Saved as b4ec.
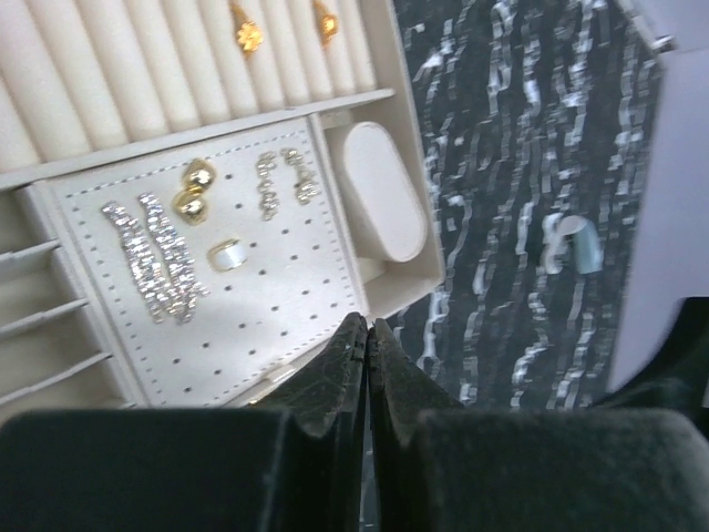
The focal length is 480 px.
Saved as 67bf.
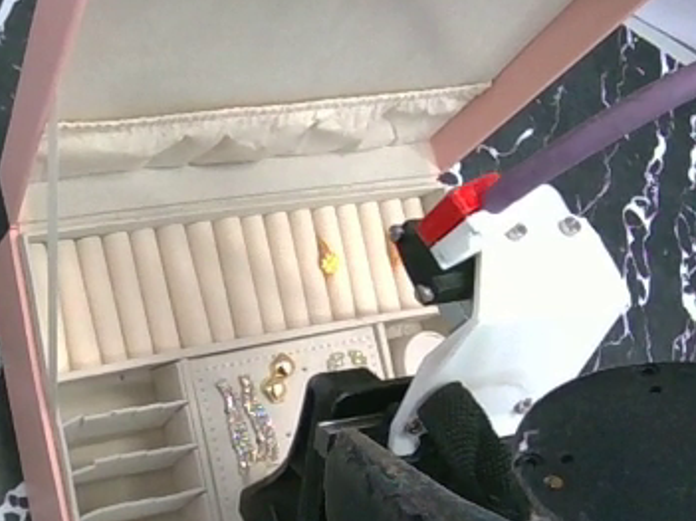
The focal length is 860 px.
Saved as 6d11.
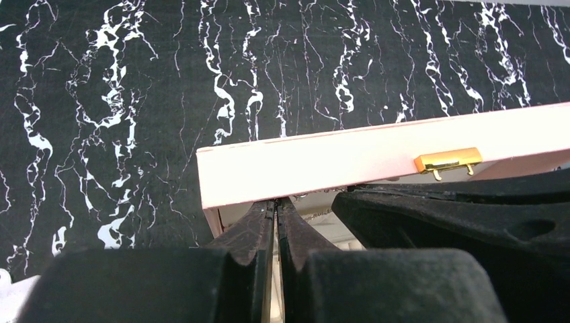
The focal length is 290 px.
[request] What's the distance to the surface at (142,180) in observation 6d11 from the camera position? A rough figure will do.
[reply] 345 mm.
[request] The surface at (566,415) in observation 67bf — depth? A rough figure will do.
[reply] 182 mm.
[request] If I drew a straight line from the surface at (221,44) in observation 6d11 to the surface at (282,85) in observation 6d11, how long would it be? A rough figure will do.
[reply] 103 mm.
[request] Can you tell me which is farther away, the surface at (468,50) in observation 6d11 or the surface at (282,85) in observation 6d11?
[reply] The surface at (468,50) in observation 6d11.
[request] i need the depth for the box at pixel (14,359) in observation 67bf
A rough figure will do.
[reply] 374 mm.
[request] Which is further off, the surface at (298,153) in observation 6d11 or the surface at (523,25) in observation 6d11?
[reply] The surface at (523,25) in observation 6d11.
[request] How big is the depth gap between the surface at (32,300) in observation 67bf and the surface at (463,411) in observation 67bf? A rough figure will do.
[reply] 102 mm.
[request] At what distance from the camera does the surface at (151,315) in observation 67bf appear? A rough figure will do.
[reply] 383 mm.
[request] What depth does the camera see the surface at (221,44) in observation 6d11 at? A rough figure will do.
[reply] 403 mm.
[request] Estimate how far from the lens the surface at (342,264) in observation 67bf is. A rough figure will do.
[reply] 442 mm.
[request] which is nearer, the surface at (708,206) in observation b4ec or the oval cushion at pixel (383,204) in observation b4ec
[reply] The oval cushion at pixel (383,204) in observation b4ec.
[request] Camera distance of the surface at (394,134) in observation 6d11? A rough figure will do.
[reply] 136 mm.
